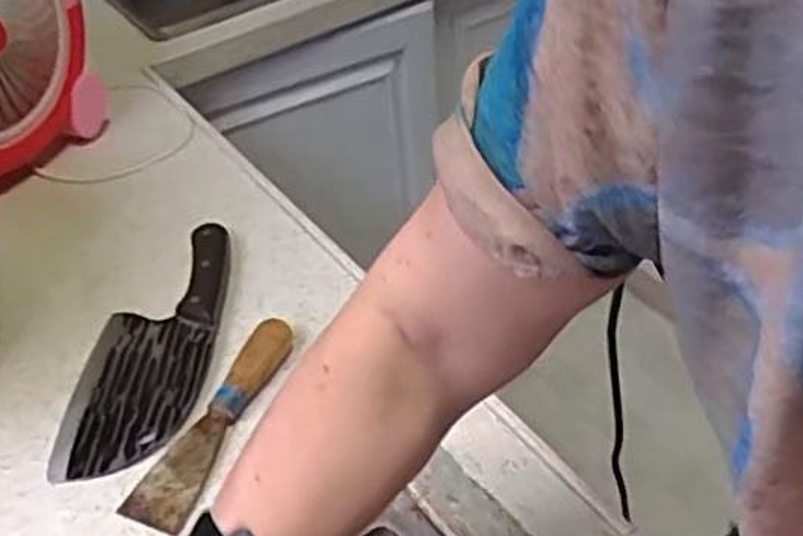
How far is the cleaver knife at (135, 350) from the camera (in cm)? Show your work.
Edge pixels: (216, 223), (86, 480)
Real span across the line of sight ≈ 21.5 cm
Span in pixels = √((216 - 86)² + (480 - 223)²) = 288 px
Focal length ≈ 900 px
Distance from the camera = focal length · real span / span in pixels = 900 · 21.5 / 288 = 67.2 cm
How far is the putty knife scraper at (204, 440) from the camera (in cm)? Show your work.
Edge pixels: (293, 330), (144, 526)
Real span across the line of sight ≈ 16.5 cm
Span in pixels = √((293 - 144)² + (526 - 330)²) = 246 px
Distance from the camera = focal length · real span / span in pixels = 900 · 16.5 / 246 = 60.4 cm
